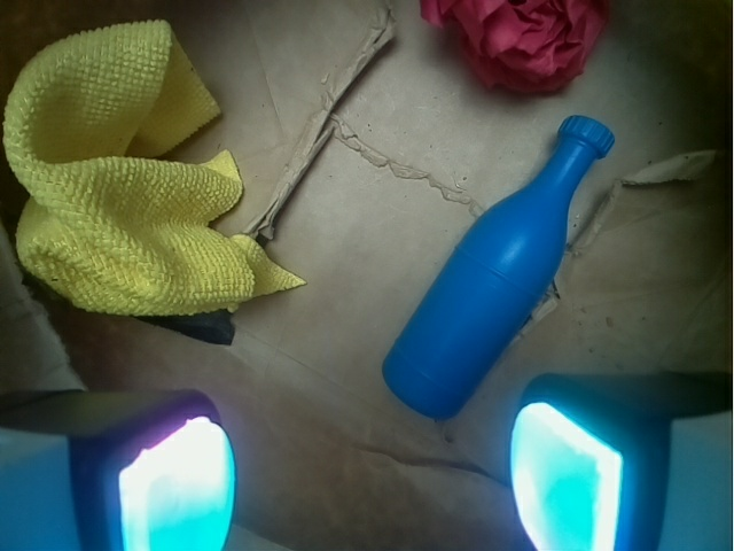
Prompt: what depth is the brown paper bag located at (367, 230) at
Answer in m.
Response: 0.143 m

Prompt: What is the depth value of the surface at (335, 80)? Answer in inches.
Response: 5.3 in

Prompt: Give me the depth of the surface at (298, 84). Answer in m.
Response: 0.137 m

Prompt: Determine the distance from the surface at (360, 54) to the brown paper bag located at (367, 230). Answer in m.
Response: 0.062 m

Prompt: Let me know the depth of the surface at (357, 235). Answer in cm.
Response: 14.4 cm

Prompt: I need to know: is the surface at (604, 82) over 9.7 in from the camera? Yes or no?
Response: no

